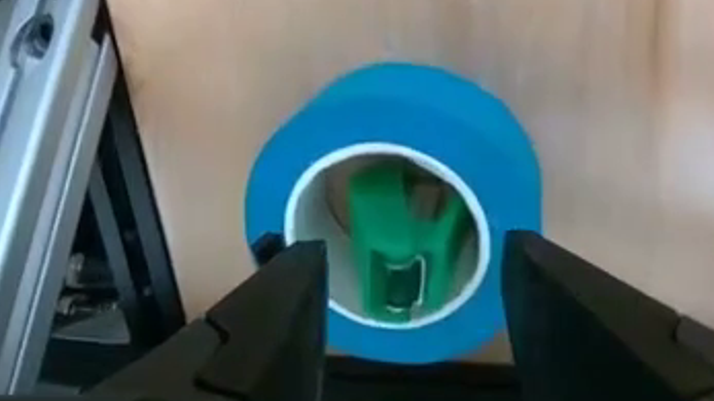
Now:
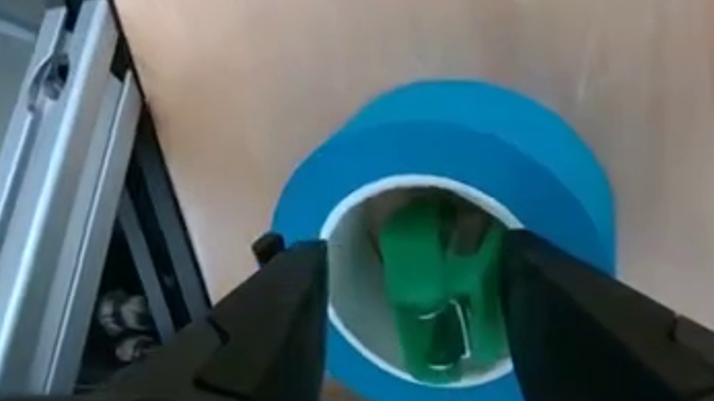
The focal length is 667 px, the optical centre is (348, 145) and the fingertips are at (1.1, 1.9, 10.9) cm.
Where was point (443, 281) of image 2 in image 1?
[414, 241]
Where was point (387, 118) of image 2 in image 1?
[356, 94]
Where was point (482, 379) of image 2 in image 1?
[427, 311]
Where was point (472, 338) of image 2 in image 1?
[427, 286]
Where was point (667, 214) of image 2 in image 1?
[583, 182]
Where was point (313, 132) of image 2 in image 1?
[287, 101]
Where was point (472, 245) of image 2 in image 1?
[431, 208]
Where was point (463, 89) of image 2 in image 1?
[420, 73]
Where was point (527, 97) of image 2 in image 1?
[472, 82]
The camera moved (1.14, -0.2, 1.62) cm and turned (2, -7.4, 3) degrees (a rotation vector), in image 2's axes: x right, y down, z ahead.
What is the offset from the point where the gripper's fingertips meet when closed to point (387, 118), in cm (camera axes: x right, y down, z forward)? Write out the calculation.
Same point in image 1: (356, 94)
Lens distortion: small
With the camera's turn undone = (356, 94) rotated by (-2, 7.4, -3) degrees = (441, 114)
Parallax in x = 441 - 387 = 54 px
Pixels from centre = 441 - 348 = 93 px
Depth = (focal length · move right - pixels from centre · move ahead) / parallax = (667 · 1.14 - 93 · 1.62) / 54 = (760.38 - 150.66) / 54 = 609.72 / 54 = 11.3 cm
Right of the camera = (x - centre x) · depth / focal length = (387 - 348) · 11.3 / 667 = 0.7 cm
Down from the camera = (y - centre y) · depth / focal length = (118 - 145) · 11.3 / 667 = -0.5 cm
From the fingertips = (right, down, depth) - fingertips = (0.7, -0.5, 11.3) - (1.1, 1.9, 10.9) = (-0.4, -2.4, 0.4) cm
Between the fingers? no
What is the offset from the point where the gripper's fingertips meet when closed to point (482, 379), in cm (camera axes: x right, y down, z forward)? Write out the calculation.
Same point in image 1: (427, 311)
Lens distortion: small
With the camera's turn undone = (427, 311) rotated by (-2, 7.4, -3) degrees = (527, 334)
Parallax in x = 527 - 482 = 45 px
Pixels from centre = 527 - 348 = 179 px
Depth = (focal length · move right - pixels from centre · move ahead) / parallax = (667 · 1.14 - 179 · 1.62) / 45 = (760.38 - 289.98) / 45 = 470.4 / 45 = 10.5 cm
Right of the camera = (x - centre x) · depth / focal length = (482 - 348) · 10.5 / 667 = 2.1 cm
Down from the camera = (y - centre y) · depth / focal length = (379 - 145) · 10.5 / 667 = 3.7 cm
From the fingertips = (right, down, depth) - fingertips = (2.1, 3.7, 10.5) - (1.1, 1.9, 10.9) = (1.0, 1.8, -0.4) cm
Between the fingers? maybe
